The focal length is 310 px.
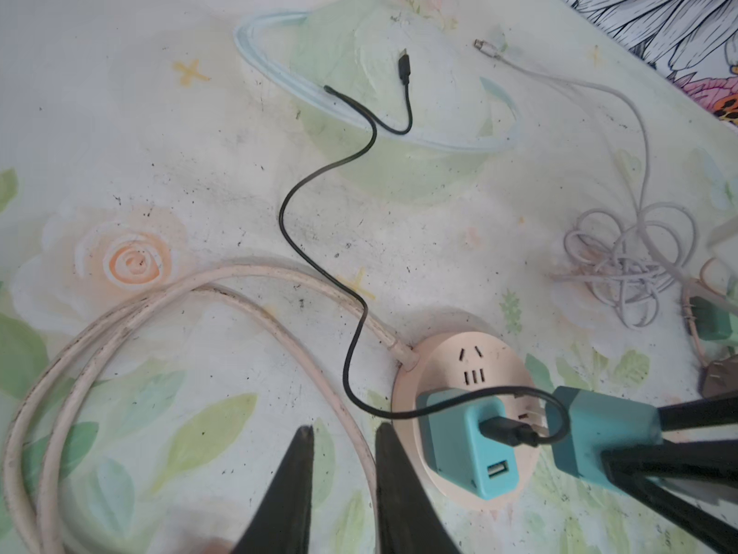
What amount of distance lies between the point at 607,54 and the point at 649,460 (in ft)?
1.543

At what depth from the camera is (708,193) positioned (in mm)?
429

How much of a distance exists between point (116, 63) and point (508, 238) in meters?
0.325

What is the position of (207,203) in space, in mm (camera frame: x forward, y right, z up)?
(197, -107, 45)

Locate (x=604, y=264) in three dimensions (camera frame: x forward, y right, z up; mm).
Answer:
(323, 231, 12)

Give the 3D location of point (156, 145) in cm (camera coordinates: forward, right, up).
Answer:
(19.2, -14.0, 8.1)

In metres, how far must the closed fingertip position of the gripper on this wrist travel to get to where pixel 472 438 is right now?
0.081

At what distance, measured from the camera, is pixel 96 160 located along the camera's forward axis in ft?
0.583

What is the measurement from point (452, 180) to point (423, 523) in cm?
25.8

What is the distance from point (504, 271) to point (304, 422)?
0.200m

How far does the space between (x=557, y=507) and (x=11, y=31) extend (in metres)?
0.481

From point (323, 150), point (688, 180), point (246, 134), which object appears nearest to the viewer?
point (246, 134)

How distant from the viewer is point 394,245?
0.243 metres

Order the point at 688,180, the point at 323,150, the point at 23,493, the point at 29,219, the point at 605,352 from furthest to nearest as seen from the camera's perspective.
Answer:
the point at 688,180 > the point at 605,352 > the point at 323,150 > the point at 29,219 > the point at 23,493

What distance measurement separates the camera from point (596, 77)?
1.292 ft

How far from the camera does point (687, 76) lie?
484 mm

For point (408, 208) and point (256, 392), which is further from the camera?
point (408, 208)

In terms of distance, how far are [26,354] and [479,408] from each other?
0.232 metres

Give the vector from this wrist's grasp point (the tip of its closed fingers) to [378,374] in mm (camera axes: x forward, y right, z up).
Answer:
(122, 12, -15)

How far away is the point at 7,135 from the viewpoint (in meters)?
0.163

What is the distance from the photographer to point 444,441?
17.1 cm

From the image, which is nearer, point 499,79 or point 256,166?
point 256,166

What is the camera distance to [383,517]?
8.0cm

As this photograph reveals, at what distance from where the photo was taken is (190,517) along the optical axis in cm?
16.4

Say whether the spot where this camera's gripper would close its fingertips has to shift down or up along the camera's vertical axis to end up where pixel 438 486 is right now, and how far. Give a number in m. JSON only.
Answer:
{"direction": "down", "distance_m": 0.067}

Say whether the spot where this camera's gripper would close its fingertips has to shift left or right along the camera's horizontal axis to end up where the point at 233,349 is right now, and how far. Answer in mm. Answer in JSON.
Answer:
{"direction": "left", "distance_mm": 78}

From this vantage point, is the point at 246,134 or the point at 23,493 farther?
the point at 246,134
